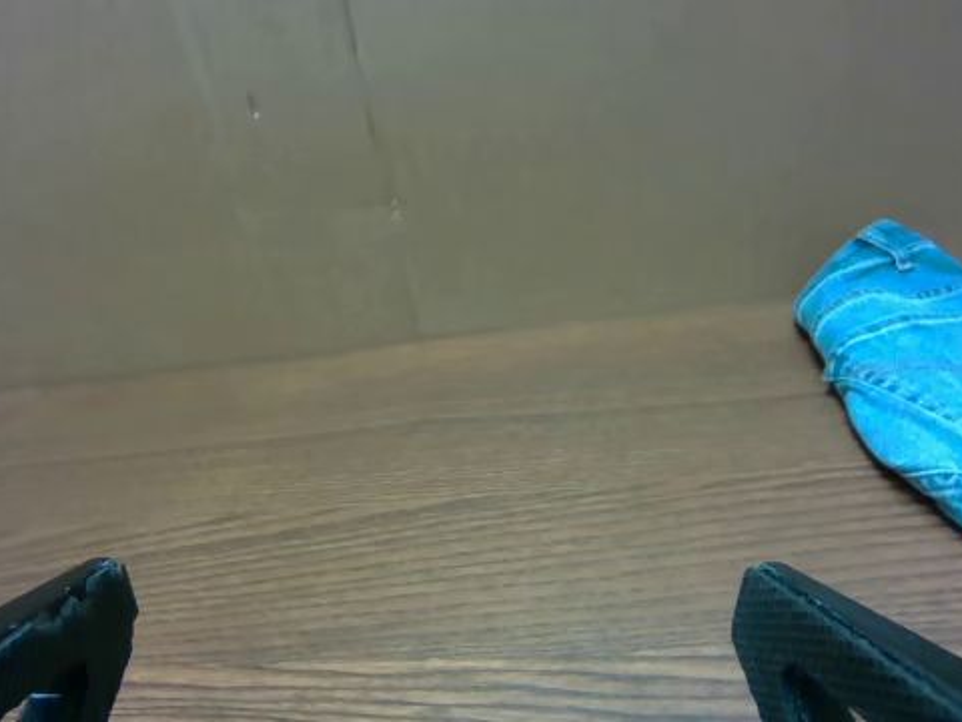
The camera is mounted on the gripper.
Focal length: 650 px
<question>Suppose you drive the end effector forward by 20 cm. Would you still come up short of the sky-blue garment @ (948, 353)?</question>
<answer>yes</answer>
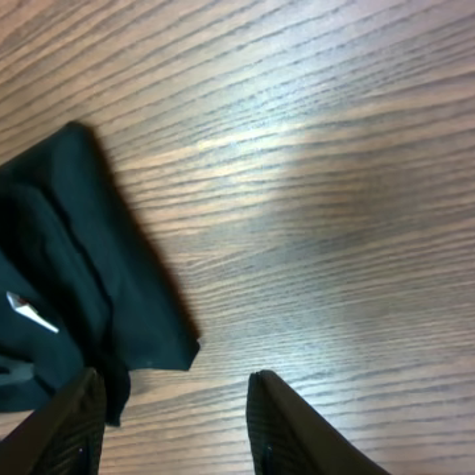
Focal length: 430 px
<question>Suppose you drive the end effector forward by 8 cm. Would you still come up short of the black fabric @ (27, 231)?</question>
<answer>yes</answer>
